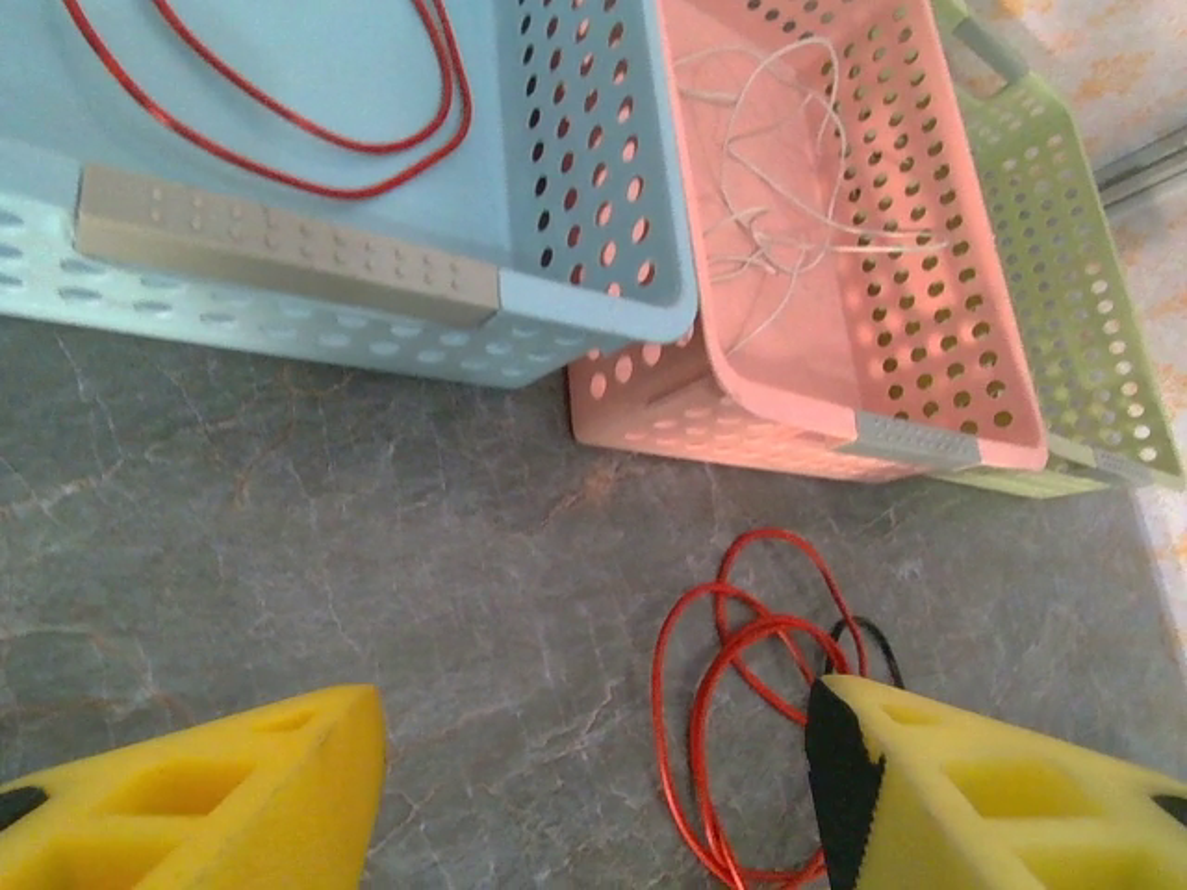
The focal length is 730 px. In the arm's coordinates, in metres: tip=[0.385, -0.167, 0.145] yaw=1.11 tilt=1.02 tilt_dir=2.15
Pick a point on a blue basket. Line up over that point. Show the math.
Blue basket: at (562, 193)
Spot straight below the gripper: (285, 726)
Gap right in the image ~ 0.057 m
Gap up in the image ~ 0.175 m
Image right, in the arm's axes = (cos(yaw), sin(yaw)) = (cos(1.11), sin(1.11)) = (0.445, 0.896)
Image up, in the arm's axes = (-sin(yaw), cos(yaw)) = (-0.896, 0.445)
Move = gap right * image right + gap up * image up = 0.057 * (0.445, 0.896) + 0.175 * (-0.896, 0.445) = (-0.131, 0.129) m
Target = tip + move = (0.385, -0.167) + (-0.131, 0.129) = (0.254, -0.038) m
Length of the move = sqrt((-0.131)**2 + 0.129**2) = 0.184 m
Lined up to begin with (within 0.02 m)? 0.184 >= 0.02, so no
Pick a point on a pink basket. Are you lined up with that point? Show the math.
Pink basket: at (887, 371)
Spot straight below the gripper: (285, 726)
Gap right in the image ~ 0.272 m
Gap up in the image ~ 0.174 m
Image right, in the arm's axes = (cos(yaw), sin(yaw)) = (cos(1.11), sin(1.11)) = (0.445, 0.896)
Image up, in the arm's axes = (-sin(yaw), cos(yaw)) = (-0.896, 0.445)
Move = gap right * image right + gap up * image up = 0.272 * (0.445, 0.896) + 0.174 * (-0.896, 0.445) = (-0.035, 0.321) m
Target = tip + move = (0.385, -0.167) + (-0.035, 0.321) = (0.350, 0.154) m
Length of the move = sqrt((-0.035)**2 + 0.321**2) = 0.323 m
Lined up (within 0.02 m)? 0.323 >= 0.02, so no
